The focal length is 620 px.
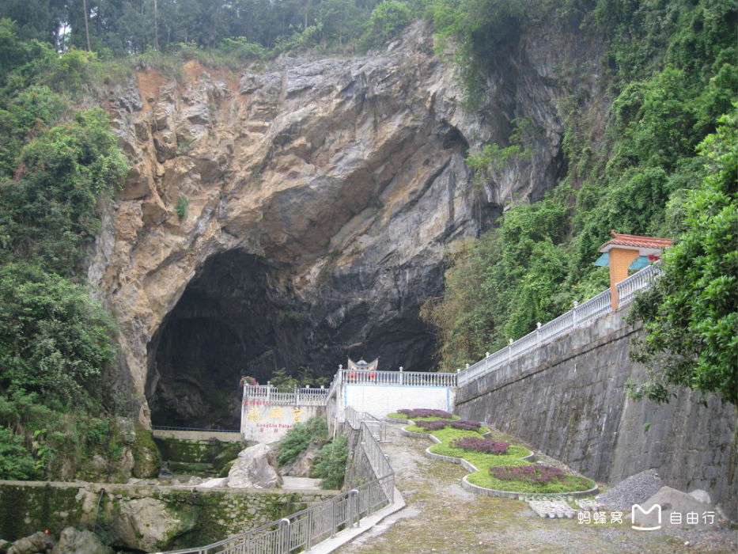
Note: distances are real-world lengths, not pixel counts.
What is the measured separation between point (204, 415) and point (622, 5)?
27.9 meters

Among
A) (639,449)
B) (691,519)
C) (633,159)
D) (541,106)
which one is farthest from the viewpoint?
(541,106)

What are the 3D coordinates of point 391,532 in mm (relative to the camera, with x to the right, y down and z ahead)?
(295, 3395, 8211)

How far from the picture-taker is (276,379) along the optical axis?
88.9 ft

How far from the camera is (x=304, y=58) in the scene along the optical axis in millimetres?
33409

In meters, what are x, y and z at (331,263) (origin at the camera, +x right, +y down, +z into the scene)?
(-1.96, -0.71, 31.83)

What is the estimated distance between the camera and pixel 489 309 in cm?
2343

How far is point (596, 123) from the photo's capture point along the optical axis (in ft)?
75.2

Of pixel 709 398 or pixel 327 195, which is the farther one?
pixel 327 195

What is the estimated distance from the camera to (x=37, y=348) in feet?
59.6

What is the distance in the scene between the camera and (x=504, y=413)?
1673 cm

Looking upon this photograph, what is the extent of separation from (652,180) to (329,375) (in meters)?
20.0

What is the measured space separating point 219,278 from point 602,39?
2104cm

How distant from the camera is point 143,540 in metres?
13.8

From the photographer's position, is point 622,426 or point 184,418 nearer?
point 622,426

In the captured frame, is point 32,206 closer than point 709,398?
No

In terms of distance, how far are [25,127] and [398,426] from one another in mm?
18641

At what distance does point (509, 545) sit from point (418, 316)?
77.3 ft

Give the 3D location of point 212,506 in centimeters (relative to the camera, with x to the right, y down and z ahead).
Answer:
(-353, 519, 1392)

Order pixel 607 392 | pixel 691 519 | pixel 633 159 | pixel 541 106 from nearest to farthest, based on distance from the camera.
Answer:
pixel 691 519, pixel 607 392, pixel 633 159, pixel 541 106

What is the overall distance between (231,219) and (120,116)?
6583mm

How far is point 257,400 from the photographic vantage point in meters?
25.3

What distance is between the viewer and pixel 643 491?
904 cm
